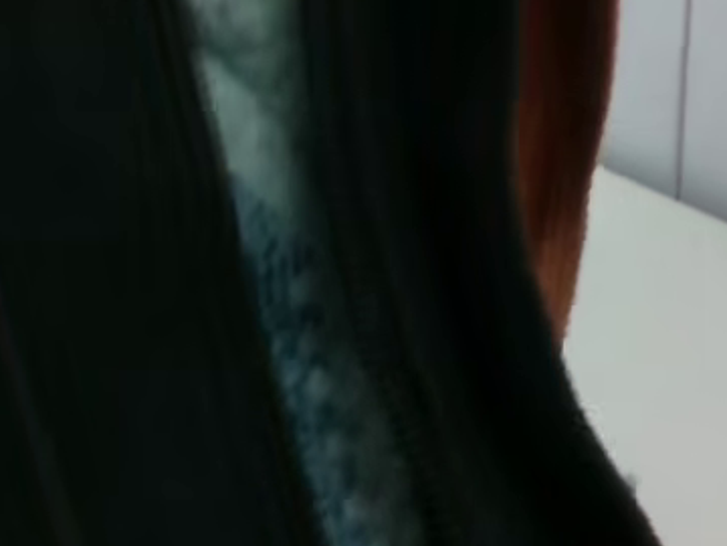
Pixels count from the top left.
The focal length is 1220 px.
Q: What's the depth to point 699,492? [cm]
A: Roughly 37.7 centimeters
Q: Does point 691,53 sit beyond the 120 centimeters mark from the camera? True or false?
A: False
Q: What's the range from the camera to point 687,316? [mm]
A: Roughly 470 millimeters
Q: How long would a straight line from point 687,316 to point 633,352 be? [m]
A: Roughly 0.035 meters
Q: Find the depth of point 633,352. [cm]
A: Roughly 45.0 centimeters
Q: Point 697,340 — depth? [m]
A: Roughly 0.454 meters
